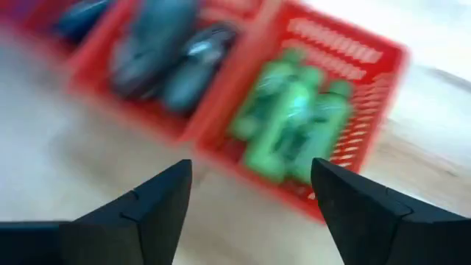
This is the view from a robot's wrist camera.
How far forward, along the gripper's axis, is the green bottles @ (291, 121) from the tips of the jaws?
8.8 centimetres
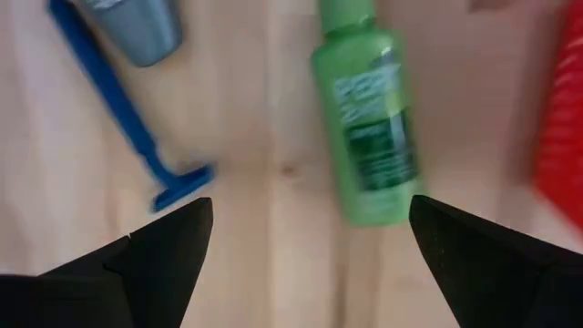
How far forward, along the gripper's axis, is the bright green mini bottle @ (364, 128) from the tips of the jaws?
1.9 centimetres
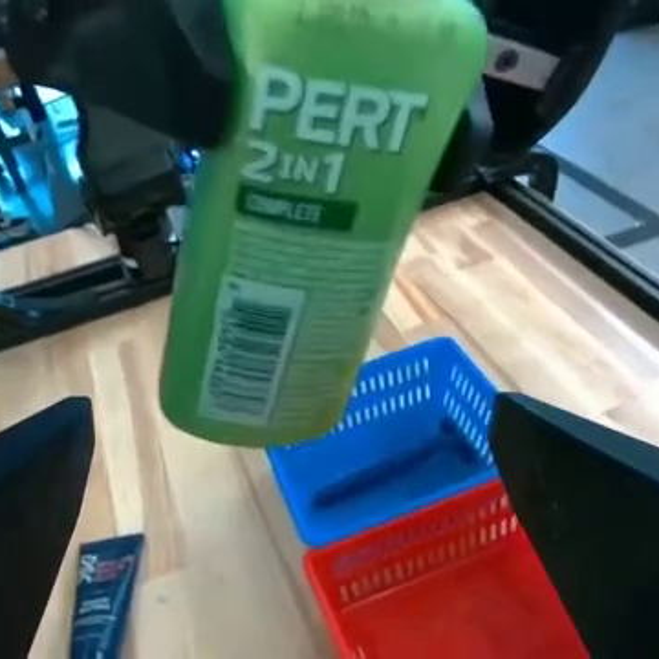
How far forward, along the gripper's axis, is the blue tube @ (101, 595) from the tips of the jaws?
19.4 centimetres
